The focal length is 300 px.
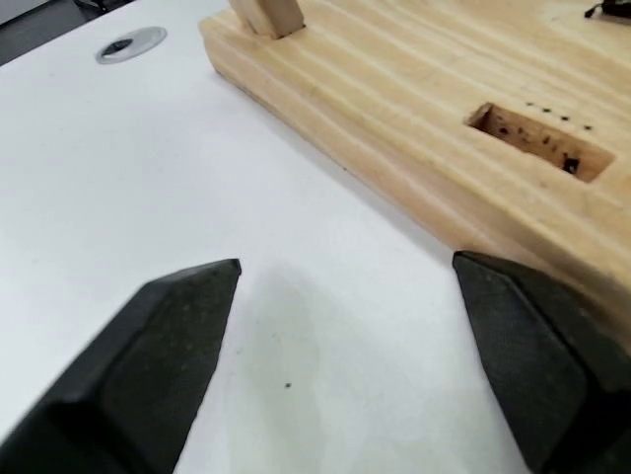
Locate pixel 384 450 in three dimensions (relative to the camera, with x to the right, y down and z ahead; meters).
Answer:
(0.016, 0.054, 0.081)

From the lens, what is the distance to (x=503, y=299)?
68 millimetres

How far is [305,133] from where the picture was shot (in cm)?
14.9

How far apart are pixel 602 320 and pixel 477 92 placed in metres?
0.08

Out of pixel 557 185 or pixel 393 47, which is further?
pixel 393 47

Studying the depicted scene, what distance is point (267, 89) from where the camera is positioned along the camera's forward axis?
0.499 feet

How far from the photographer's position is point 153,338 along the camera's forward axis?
0.06 meters

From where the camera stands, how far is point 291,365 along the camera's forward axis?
0.318 feet

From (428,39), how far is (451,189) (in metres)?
0.08

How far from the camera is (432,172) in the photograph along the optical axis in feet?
0.31

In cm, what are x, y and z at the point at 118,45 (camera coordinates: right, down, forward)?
(-17.9, -17.8, 25.8)

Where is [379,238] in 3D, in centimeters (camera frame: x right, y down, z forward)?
(2.2, -0.5, 11.7)

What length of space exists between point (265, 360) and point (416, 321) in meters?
0.05

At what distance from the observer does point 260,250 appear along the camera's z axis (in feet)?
0.40

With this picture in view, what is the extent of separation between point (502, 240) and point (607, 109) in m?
0.06

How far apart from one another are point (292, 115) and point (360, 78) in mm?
40

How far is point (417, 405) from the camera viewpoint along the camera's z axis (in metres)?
0.09

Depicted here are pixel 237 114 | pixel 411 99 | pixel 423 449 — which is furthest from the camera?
pixel 237 114

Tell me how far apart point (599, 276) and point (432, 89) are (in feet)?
0.27

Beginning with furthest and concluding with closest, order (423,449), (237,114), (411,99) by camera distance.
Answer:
(237,114)
(411,99)
(423,449)

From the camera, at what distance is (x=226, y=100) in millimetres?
186

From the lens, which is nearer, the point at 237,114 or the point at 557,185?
the point at 557,185
